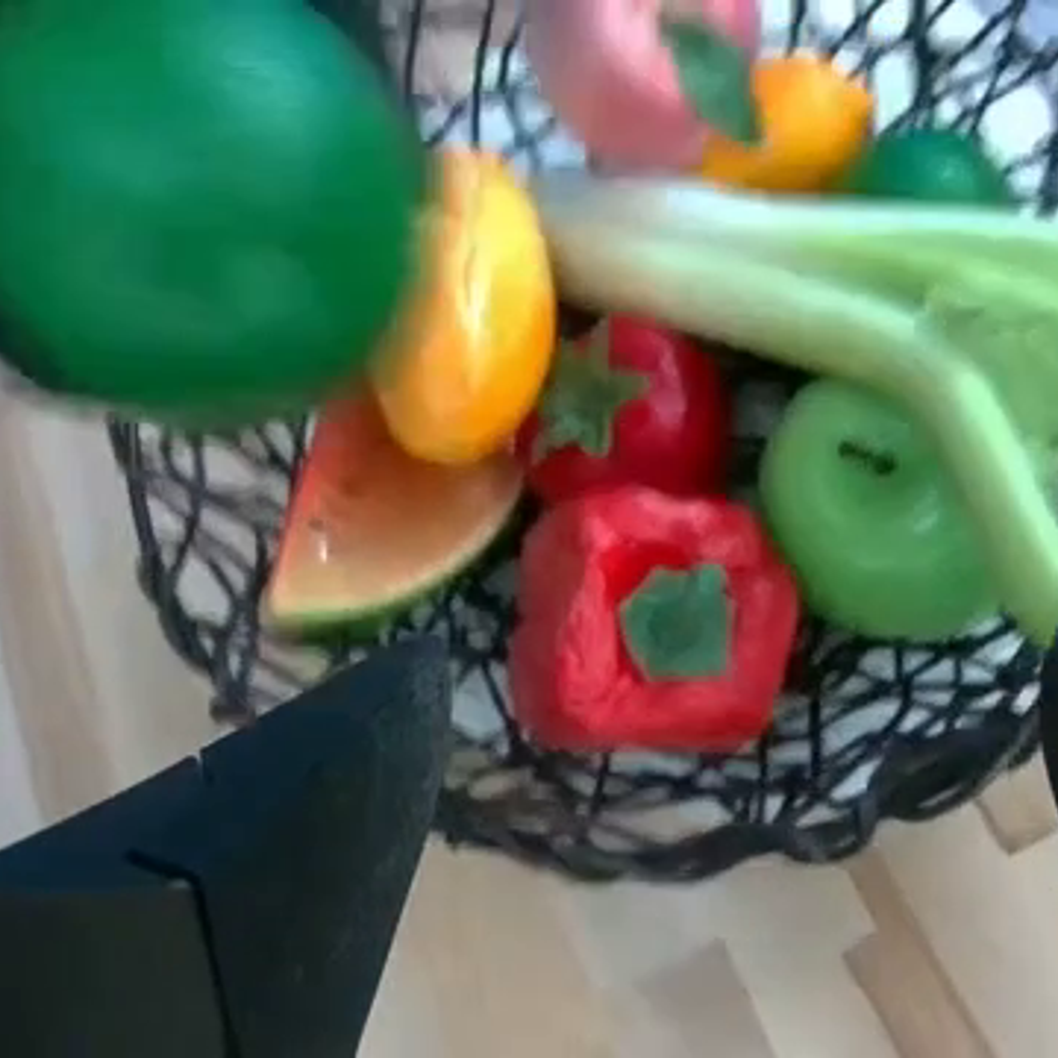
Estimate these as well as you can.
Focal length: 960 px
The true width of the green leaf at column 674, row 612 is 27 mm.
Measured from the camera, the pink fruit at column 603, row 107 is 290 mm away.
